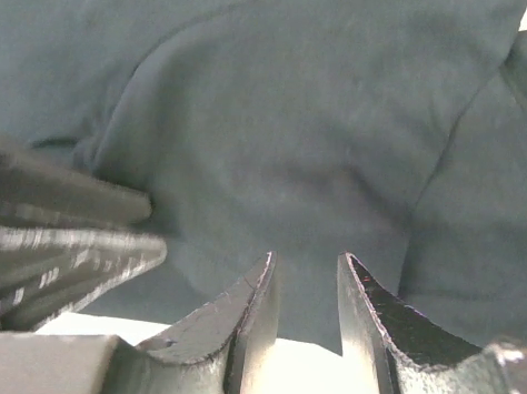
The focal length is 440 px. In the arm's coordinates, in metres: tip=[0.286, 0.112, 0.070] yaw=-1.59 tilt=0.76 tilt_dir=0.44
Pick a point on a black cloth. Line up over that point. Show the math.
Black cloth: at (310, 99)
Where the gripper would land: (358, 224)
Error right in the image ≈ -0.023 m
Error up in the image ≈ 0.057 m
Image right, in the arm's axes = (cos(yaw), sin(yaw)) = (cos(-1.59), sin(-1.59)) = (-0.019, -1.000)
Image up, in the arm's axes = (-sin(yaw), cos(yaw)) = (1.000, -0.019)
Move = error right * image right + error up * image up = -0.023 * (-0.019, -1.000) + 0.057 * (1.000, -0.019) = (0.057, 0.022) m
Target = tip + move = (0.286, 0.112) + (0.057, 0.022) = (0.343, 0.134) m
Distance to move = sqrt(0.057^2 + 0.022^2) = 0.061 m
Lined up to begin with (within 0.02 m)? 0.061 >= 0.02, so no
